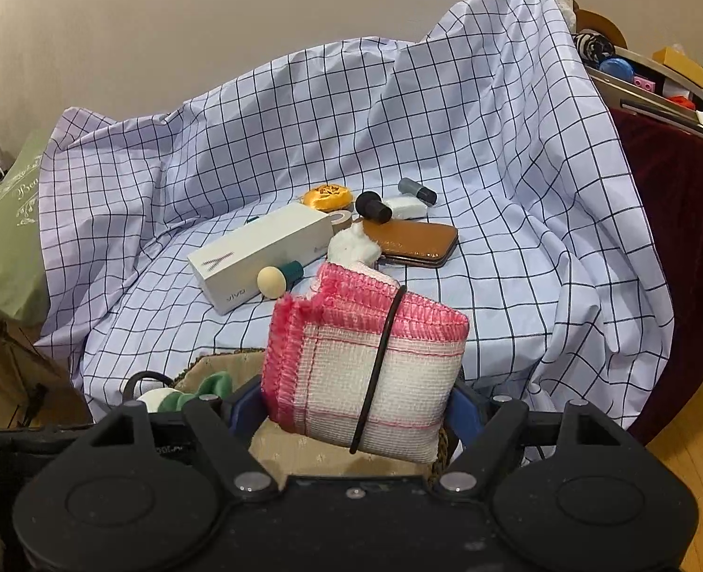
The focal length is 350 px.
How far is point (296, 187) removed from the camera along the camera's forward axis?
2.150 ft

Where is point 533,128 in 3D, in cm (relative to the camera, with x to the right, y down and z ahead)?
(24.6, -21.7, 39.8)

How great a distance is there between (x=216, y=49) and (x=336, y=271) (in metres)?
0.668

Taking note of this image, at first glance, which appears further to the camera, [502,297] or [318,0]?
[318,0]

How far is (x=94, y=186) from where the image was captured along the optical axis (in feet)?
1.671

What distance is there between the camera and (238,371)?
0.343 m

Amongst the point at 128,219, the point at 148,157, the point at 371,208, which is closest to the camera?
the point at 371,208

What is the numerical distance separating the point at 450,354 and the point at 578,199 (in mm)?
326

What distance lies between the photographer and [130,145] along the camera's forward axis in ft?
1.948

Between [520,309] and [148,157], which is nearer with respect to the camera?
[520,309]

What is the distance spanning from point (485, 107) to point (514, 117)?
0.203 feet

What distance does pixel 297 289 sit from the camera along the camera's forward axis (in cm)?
41.8

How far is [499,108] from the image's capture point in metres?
0.493

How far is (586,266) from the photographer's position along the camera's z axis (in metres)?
0.312

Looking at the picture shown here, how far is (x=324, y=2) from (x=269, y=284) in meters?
0.537

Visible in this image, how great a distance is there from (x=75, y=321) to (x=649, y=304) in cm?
77.0

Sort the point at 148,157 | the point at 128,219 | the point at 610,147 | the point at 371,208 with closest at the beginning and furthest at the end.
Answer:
the point at 610,147 → the point at 371,208 → the point at 128,219 → the point at 148,157

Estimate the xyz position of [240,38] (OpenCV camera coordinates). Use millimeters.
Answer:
(-215, -477, 530)

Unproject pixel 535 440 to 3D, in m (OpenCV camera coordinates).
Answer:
(0.050, 0.042, 0.080)

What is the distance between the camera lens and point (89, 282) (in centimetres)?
47.4

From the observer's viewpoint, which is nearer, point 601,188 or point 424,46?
point 601,188

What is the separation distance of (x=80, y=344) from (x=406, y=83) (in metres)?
0.684

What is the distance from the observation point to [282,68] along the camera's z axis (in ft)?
1.775
